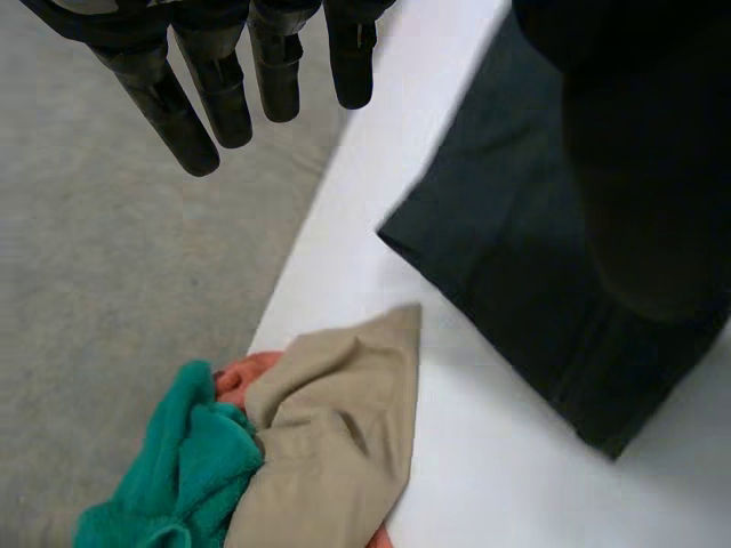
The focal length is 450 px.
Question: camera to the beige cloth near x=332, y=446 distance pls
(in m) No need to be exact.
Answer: approximately 0.29 meters

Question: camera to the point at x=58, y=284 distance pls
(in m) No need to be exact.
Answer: approximately 0.49 meters

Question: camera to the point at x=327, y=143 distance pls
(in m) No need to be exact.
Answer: approximately 0.62 meters

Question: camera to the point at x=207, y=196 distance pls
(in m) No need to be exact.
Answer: approximately 0.56 meters

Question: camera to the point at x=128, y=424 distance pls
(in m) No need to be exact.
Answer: approximately 0.55 meters

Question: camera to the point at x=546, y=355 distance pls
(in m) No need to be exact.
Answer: approximately 0.23 meters

